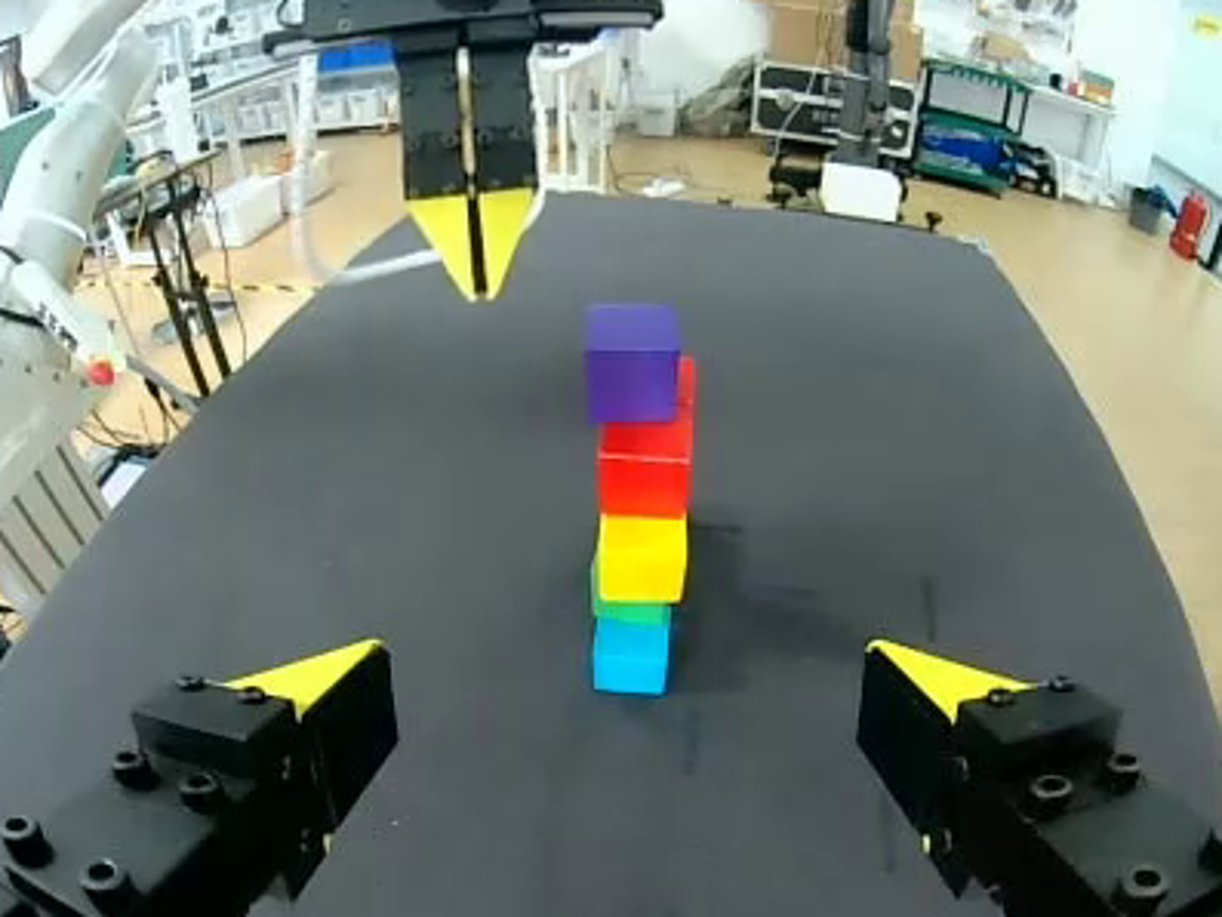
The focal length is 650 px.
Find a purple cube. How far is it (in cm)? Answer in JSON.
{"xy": [629, 361], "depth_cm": 20.6}
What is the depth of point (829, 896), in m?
0.192
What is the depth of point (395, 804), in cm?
21.5
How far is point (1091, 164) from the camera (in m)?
3.462
